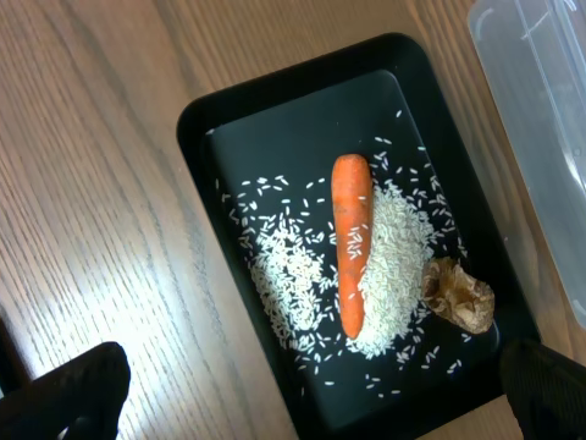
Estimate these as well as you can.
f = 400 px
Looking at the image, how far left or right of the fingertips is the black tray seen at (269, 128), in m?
left: 0.037
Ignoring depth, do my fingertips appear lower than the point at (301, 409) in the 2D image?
no
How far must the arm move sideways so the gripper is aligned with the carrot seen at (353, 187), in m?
right: 0.027
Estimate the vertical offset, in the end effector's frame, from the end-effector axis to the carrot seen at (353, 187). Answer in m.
down: 0.034
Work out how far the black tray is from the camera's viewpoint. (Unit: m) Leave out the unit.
0.309
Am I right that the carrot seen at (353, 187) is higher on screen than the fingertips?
yes
